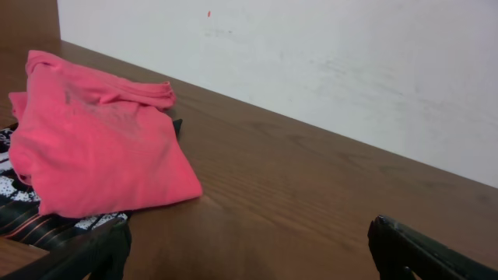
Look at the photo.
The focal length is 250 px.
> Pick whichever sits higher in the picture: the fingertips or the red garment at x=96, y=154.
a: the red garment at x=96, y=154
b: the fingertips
a
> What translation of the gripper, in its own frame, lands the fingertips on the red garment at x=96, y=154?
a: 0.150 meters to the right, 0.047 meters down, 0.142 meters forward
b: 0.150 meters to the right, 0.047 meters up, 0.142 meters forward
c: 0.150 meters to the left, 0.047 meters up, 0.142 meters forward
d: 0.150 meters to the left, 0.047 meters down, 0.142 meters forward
d
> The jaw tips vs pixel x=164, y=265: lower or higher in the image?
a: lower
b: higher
b
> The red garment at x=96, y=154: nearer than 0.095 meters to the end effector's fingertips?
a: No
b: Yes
a
